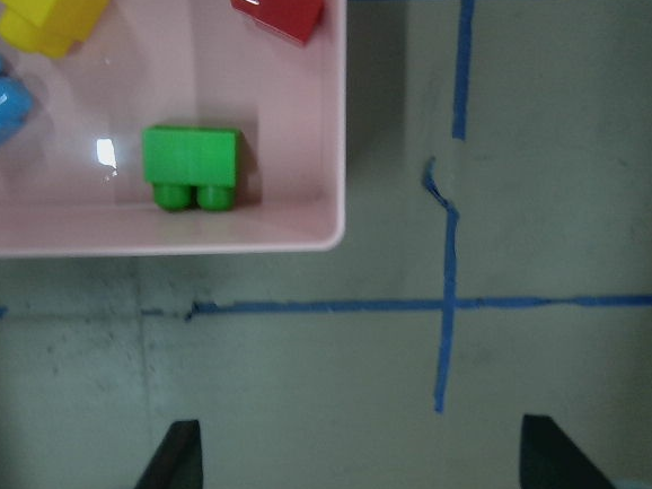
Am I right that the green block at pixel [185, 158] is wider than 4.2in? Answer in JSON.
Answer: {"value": false}
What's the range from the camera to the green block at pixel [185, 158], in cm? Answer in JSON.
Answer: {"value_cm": 36.4}
